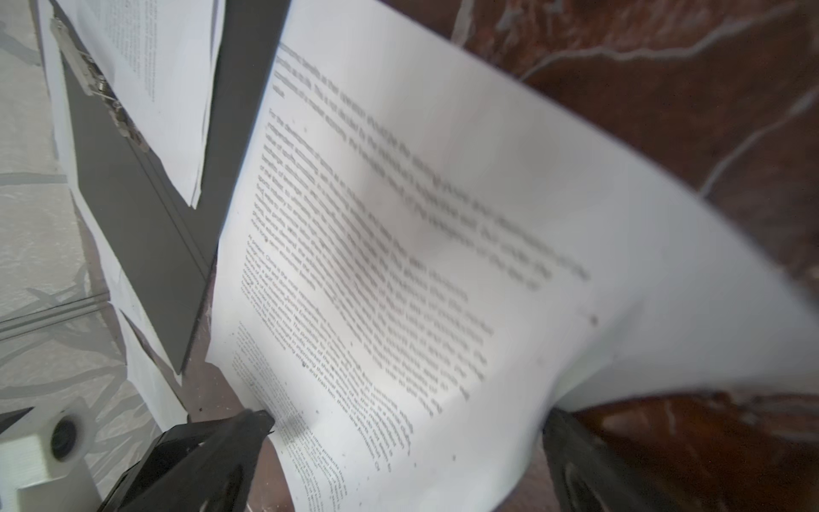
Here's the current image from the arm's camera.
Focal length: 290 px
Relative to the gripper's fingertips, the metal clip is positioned 22.7 centimeters to the left, 10.2 centimeters up and 19.1 centimeters forward.
